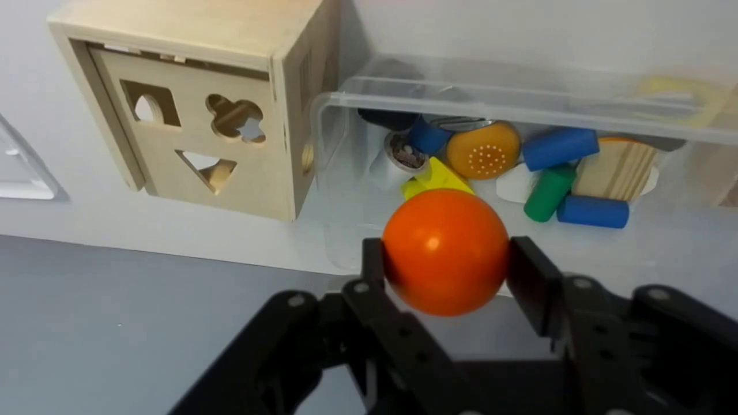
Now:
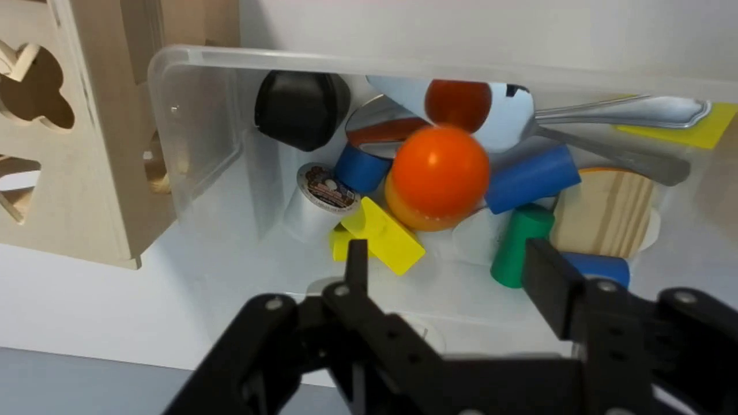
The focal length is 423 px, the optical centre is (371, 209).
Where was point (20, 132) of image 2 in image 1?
[227, 146]
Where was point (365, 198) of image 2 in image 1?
[432, 158]
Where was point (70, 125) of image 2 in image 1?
[261, 141]
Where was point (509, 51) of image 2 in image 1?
[555, 54]
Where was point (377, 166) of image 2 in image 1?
[442, 134]
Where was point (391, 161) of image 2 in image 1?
[452, 133]
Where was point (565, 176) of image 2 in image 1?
[588, 148]
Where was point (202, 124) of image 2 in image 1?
[332, 127]
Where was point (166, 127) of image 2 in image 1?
[318, 139]
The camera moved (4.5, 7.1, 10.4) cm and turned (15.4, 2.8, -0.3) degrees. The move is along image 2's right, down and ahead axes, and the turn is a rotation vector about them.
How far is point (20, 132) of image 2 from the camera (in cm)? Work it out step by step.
Same point in image 1: (227, 146)
Lens distortion: small
Without the rotation = (227, 146) rotated by (-15.4, -2.8, 0.3) degrees = (204, 260)
Shift in x = 204 - 20 = 184 px
Pixels from centre = 204 - 371 = -167 px
Depth = (focal length * move right - pixels from centre * move ahead) / shift = (423 * 4.5 - (-167) * 10.4) / 184 = (1903.5 - (-1736.8)) / 184 = 3640.3 / 184 = 19.8 cm
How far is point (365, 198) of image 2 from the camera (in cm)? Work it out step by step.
Same point in image 1: (432, 158)
Lens distortion: small
Without the rotation = (432, 158) rotated by (-15.4, -2.8, 0.3) degrees = (411, 273)
Shift in y = 273 - 198 = 75 px
Pixels from centre = 273 - 209 = 64 px
Depth = (focal length * move down - pixels from centre * move ahead) / shift = (423 * 7.1 - 64 * 10.4) / 75 = (3003.3 - 665.6) / 75 = 2337.7 / 75 = 31.2 cm
